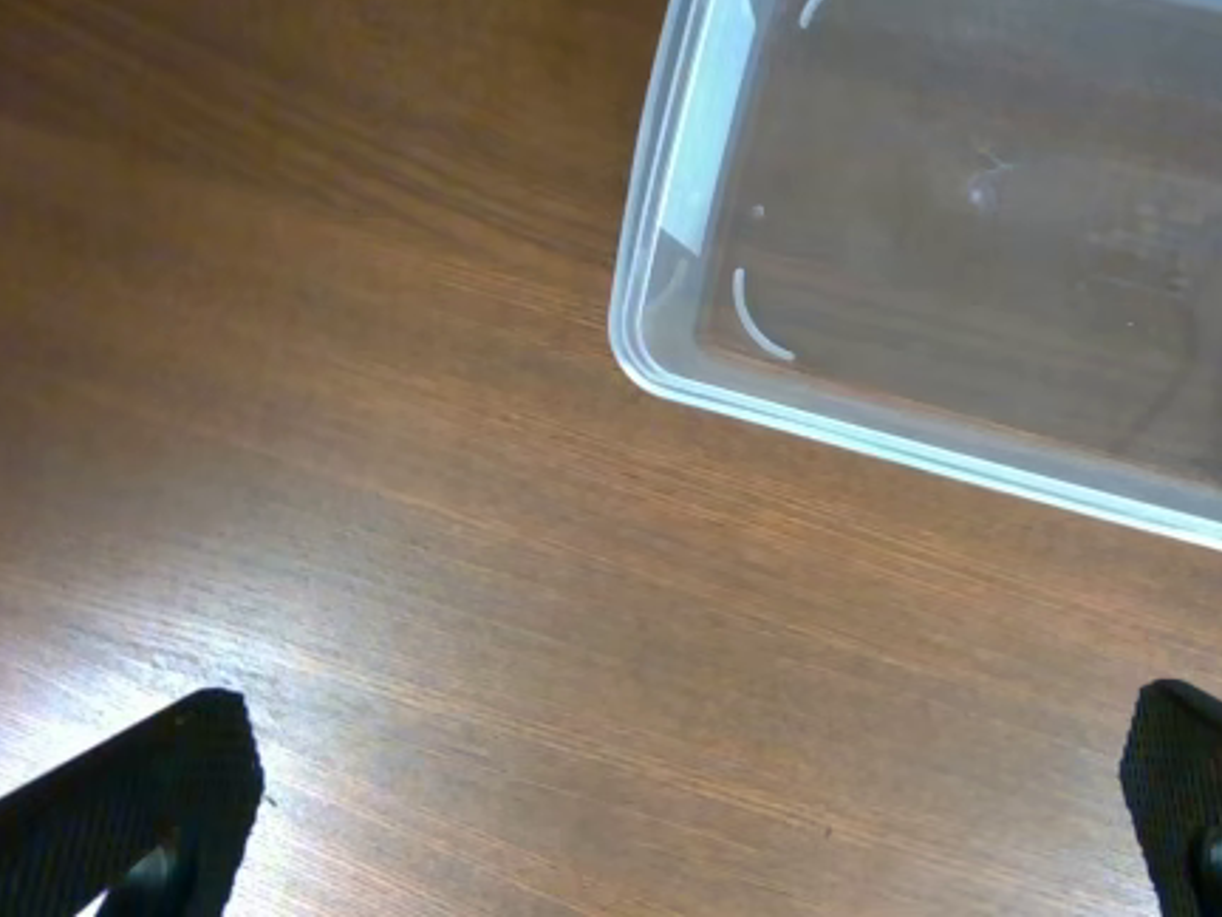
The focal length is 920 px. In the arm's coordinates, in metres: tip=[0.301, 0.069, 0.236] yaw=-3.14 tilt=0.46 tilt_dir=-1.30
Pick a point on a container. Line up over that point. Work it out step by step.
Container: at (1113, 208)
Going straight down, the gripper lands at: (780, 493)
Offset right in the picture: about 0.116 m
Offset up in the picture: about 0.104 m
Picture right, in the arm's axes = (cos(yaw), sin(yaw)) = (cos(-3.14), sin(-3.14)) = (-1.000, -0.002)
Picture up, in the arm's axes = (-sin(yaw), cos(yaw)) = (0.002, -1.000)
Move = offset right * picture right + offset up * picture up = 0.116 * (-1.000, -0.002) + 0.104 * (0.002, -1.000) = (-0.116, -0.104) m
Target = tip + move = (0.301, 0.069) + (-0.116, -0.104) = (0.185, -0.035) m
Distance to move = sqrt((-0.116)^2 + (-0.104)^2) = 0.156 m
Lined up before moving (within 0.02 m)? 0.156 >= 0.02, so no
